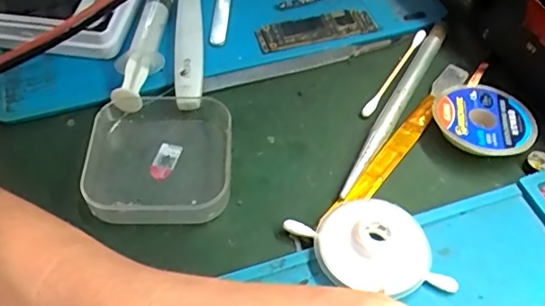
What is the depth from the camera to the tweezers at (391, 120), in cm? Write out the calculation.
Opposite edges: (442, 23), (343, 198)
Real size parallel to the image plane ≈ 9.8 cm
Size in pixels = sqrt((442 - 343)^2 + (198 - 23)^2) = 201 px
Focal length ≈ 520 px
Distance from the camera = focal length * real size / size in pixels = 520 * 9.8 / 201 = 25.4 cm
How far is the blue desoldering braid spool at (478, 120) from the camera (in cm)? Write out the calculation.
Opposite edges: (435, 102), (536, 140)
Real size parallel to the image plane ≈ 5.0 cm
Size in pixels = sqrt((536 - 435)^2 + (140 - 102)^2) = 108 px
Distance from the camera = focal length * real size / size in pixels = 520 * 5.0 / 108 = 24.1 cm
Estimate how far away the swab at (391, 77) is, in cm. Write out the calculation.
Opposite edges: (425, 30), (362, 118)
Real size parallel to the image plane ≈ 5.5 cm
Size in pixels = sqrt((425 - 362)^2 + (118 - 30)^2) = 108 px
Distance from the camera = focal length * real size / size in pixels = 520 * 5.5 / 108 = 26.5 cm
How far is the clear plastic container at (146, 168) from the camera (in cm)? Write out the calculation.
Opposite edges: (83, 162), (231, 162)
Real size parallel to the image plane ≈ 6.6 cm
Size in pixels = 231 - 83 = 148 px
Distance from the camera = focal length * real size / size in pixels = 520 * 6.6 / 148 = 23.2 cm
